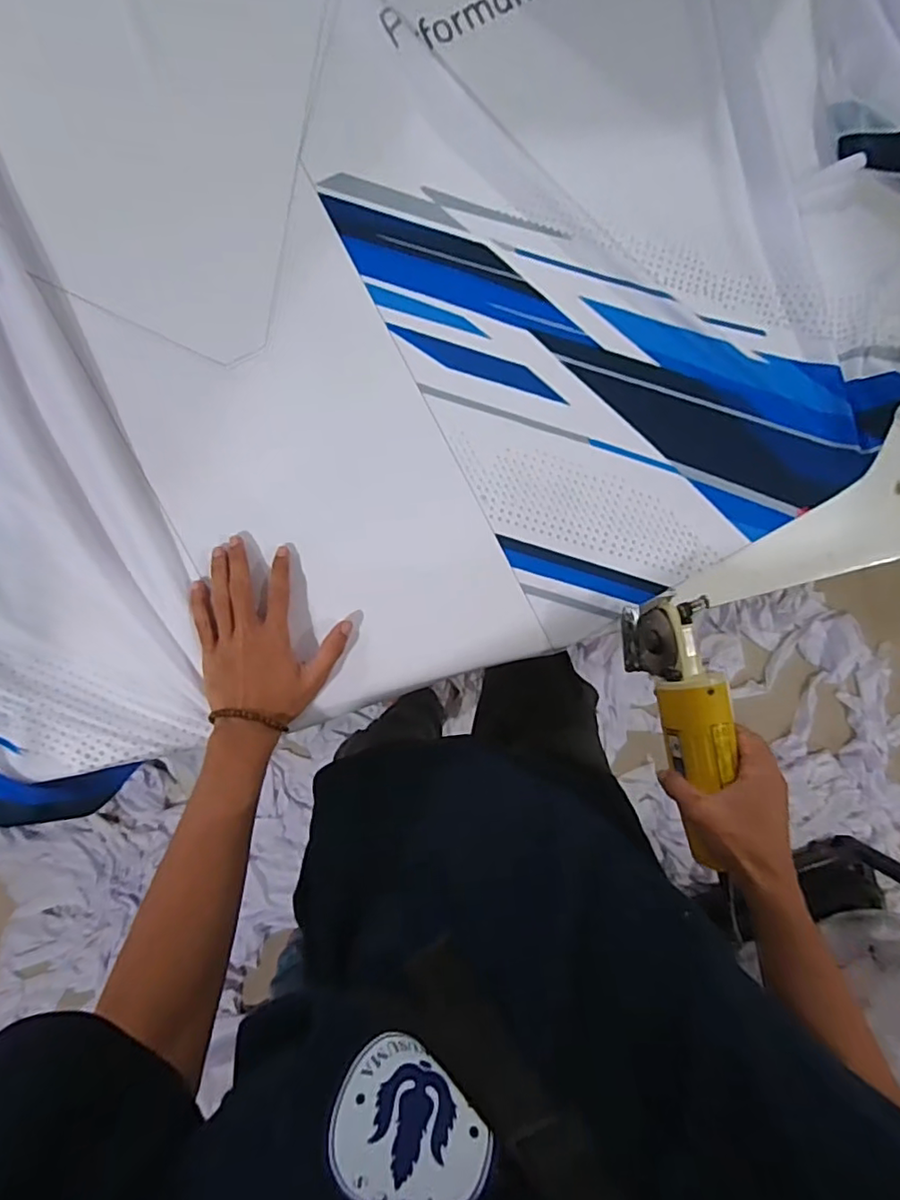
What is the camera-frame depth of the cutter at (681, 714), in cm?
53.5
